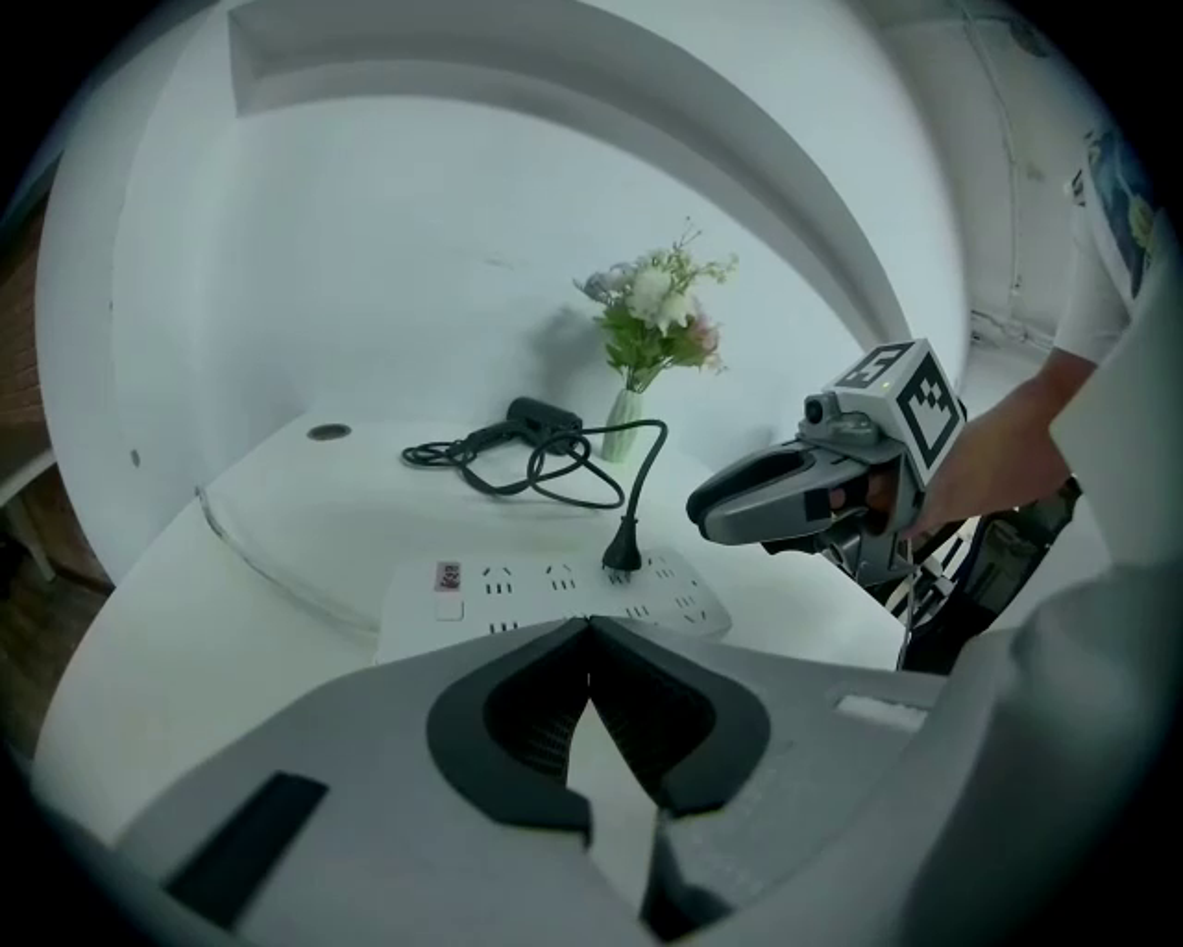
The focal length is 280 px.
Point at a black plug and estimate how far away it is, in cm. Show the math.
Location: (621, 553)
Edge pixels: (621, 518), (621, 570)
Apparent size = 570 − 518 = 52 px
Physical size ≈ 3.7 cm
Depth = focal length × physical size / apparent size = 280 × 3.7 / 52 = 19.9 cm
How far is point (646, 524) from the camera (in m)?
0.344
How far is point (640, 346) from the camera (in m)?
0.387
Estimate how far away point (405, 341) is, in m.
0.402
